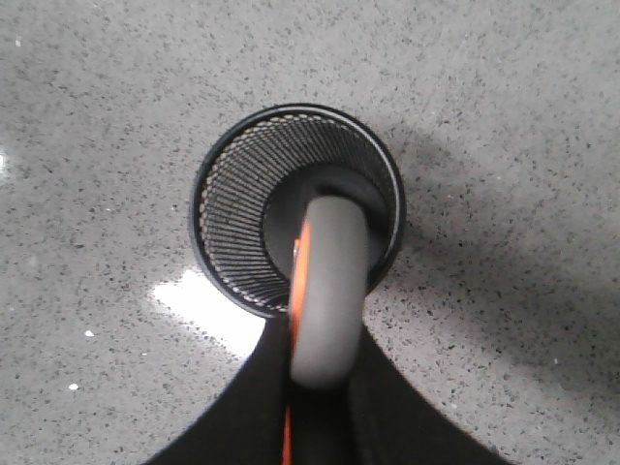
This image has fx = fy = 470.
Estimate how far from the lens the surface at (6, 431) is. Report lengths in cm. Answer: 30.7 cm
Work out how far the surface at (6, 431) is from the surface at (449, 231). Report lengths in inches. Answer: 12.1 in
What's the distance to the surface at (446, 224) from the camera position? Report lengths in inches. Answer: 10.9 in
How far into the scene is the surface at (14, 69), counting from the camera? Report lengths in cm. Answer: 33.7 cm
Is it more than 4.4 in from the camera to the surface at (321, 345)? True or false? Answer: false
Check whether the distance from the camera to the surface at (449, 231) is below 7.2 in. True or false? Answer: false
